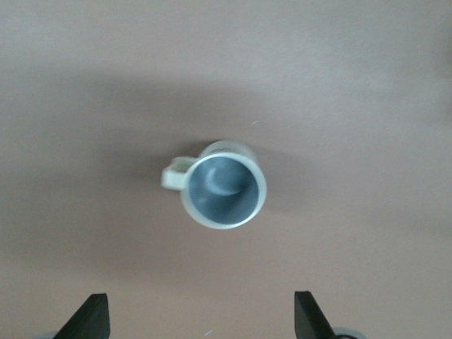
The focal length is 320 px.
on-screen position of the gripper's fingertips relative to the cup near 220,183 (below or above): Below.
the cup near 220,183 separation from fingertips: 264 mm.
